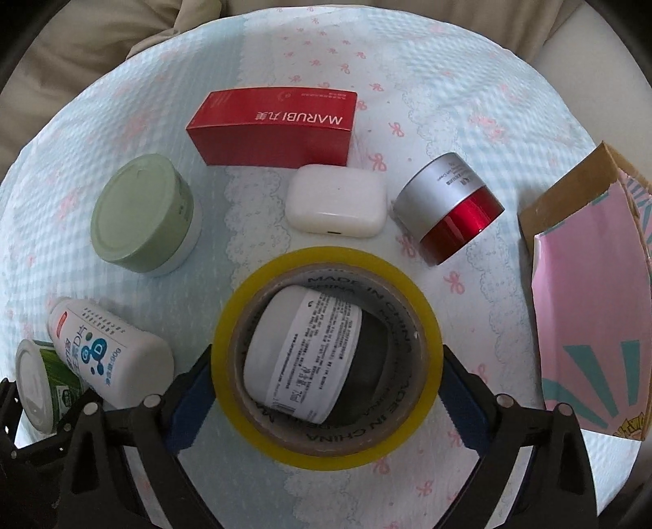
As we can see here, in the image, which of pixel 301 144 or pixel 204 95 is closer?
pixel 301 144

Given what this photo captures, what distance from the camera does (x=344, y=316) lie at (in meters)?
0.086

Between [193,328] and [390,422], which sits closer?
[390,422]

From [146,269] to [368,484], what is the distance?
6.22 inches

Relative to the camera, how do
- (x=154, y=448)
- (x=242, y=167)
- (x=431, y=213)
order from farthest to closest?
1. (x=242, y=167)
2. (x=431, y=213)
3. (x=154, y=448)

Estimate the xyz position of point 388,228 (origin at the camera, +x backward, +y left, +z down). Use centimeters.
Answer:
(-12.4, -3.1, -2.5)

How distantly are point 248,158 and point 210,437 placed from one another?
0.500 feet

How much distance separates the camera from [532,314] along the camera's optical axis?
0.113m

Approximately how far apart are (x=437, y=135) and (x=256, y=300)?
152mm

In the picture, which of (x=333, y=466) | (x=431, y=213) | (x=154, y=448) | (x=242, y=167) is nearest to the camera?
(x=154, y=448)

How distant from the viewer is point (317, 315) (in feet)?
0.277

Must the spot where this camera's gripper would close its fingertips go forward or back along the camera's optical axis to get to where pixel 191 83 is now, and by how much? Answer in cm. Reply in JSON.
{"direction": "forward", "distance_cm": 2.2}

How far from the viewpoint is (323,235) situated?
0.404ft

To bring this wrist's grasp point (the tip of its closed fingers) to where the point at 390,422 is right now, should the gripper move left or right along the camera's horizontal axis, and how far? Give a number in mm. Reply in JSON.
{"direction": "right", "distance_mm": 23}

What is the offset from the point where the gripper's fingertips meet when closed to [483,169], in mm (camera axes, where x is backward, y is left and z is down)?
(-6, -106, -110)

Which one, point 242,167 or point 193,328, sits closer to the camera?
point 193,328

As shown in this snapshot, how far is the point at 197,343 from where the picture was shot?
0.109 meters

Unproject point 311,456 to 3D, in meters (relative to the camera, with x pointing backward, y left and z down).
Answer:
(-0.077, 0.006, 0.068)

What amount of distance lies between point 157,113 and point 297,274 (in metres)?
0.199

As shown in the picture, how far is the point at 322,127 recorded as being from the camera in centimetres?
10.2

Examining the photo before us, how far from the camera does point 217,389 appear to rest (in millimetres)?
85

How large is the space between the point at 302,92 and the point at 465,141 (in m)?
0.115

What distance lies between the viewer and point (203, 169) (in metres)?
0.130

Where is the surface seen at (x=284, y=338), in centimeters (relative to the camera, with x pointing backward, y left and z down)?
(-7.9, 1.4, 2.0)

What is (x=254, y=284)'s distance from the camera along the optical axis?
96 mm

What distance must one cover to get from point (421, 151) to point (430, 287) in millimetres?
86

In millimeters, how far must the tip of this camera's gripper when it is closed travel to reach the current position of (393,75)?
211
